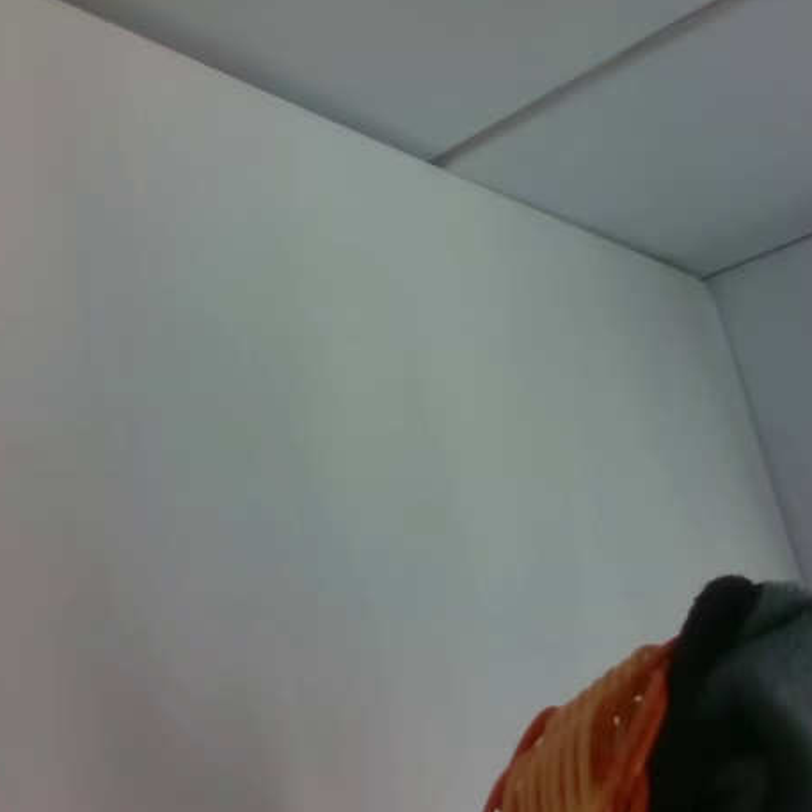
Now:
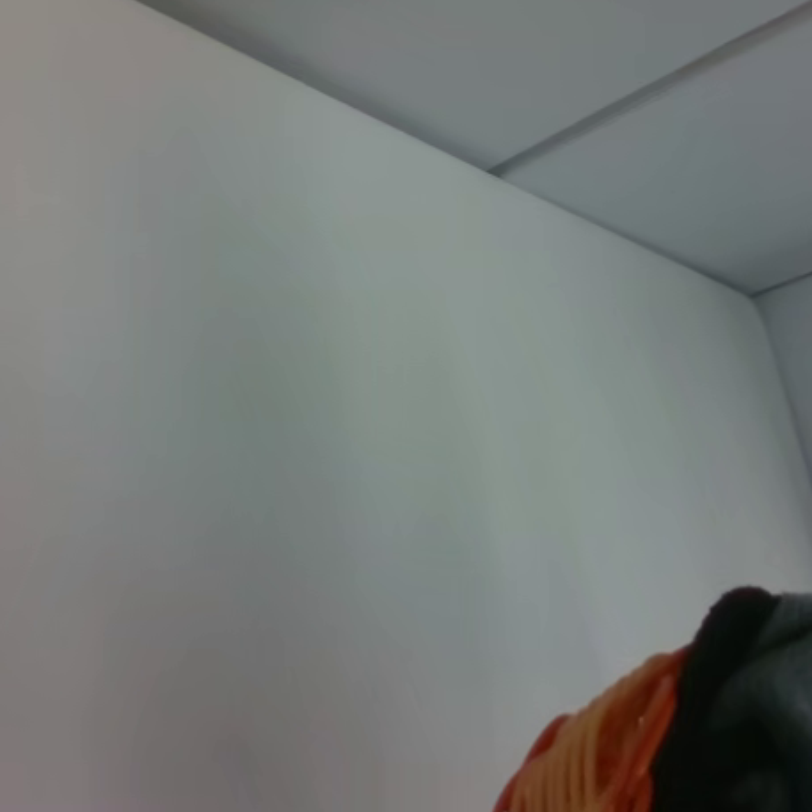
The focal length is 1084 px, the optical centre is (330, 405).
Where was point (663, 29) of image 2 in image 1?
[602, 15]
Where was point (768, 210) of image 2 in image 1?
[717, 194]
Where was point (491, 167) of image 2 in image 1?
[433, 158]
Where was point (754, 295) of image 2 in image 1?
[706, 279]
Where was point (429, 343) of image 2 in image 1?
[371, 341]
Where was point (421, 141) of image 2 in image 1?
[362, 133]
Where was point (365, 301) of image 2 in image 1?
[304, 300]
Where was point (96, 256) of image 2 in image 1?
[15, 264]
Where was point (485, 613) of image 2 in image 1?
[434, 615]
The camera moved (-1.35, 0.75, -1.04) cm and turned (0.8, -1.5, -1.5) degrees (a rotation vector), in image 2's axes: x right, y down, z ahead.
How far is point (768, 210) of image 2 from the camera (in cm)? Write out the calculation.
Match in image 1: (717, 194)
Lens distortion: small
Corrected for the turn = (717, 194) rotated by (-0.8, 1.5, 1.5) degrees = (754, 218)
Parallax in x = 754 − 768 = -14 px
Pixels from centre = 754 − 330 = 424 px
Depth = (focal length × move right − pixels from centre × move ahead) ÷ parallax = (1084 × (-1.35) − 424 × (-1.04)) ÷ (-14) = (-1463.4 − (-440.96)) ÷ (-14) = -1022.44 ÷ (-14) = 73.0 cm
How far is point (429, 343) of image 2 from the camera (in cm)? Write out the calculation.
Match in image 1: (371, 341)
Lens distortion: small
Corrected for the turn = (371, 341) rotated by (-0.8, 1.5, 1.5) degrees = (401, 358)
Parallax in x = 401 − 429 = -28 px
Pixels from centre = 401 − 330 = 71 px
Depth = (focal length × move right − pixels from centre × move ahead) ÷ parallax = (1084 × (-1.35) − 71 × (-1.04)) ÷ (-28) = (-1463.4 − (-73.84)) ÷ (-28) = -1389.56 ÷ (-28) = 49.6 cm
